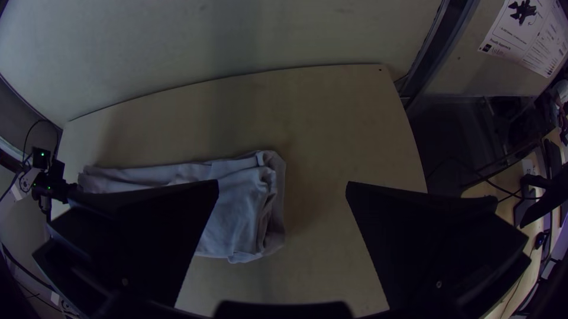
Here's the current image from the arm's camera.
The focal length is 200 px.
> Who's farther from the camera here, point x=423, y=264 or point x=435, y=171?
Comparing point x=435, y=171 and point x=423, y=264, the more distant object is point x=435, y=171.
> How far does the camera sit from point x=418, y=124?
From where the picture was taken, point x=418, y=124 is about 65.5 cm away.
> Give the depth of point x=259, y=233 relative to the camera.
By my estimate, point x=259, y=233 is 28.1 cm from the camera.
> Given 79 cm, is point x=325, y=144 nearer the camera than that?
yes
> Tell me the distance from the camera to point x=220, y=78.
The distance from the camera to point x=220, y=78 comes out to 45.5 cm.
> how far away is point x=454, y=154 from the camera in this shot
The photo places point x=454, y=154 at a depth of 50.8 cm.
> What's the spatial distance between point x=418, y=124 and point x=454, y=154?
Between point x=418, y=124 and point x=454, y=154, the distance is 19.2 cm.
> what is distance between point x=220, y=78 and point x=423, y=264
Going straight from point x=220, y=78 to point x=423, y=264 covers 48.7 cm.
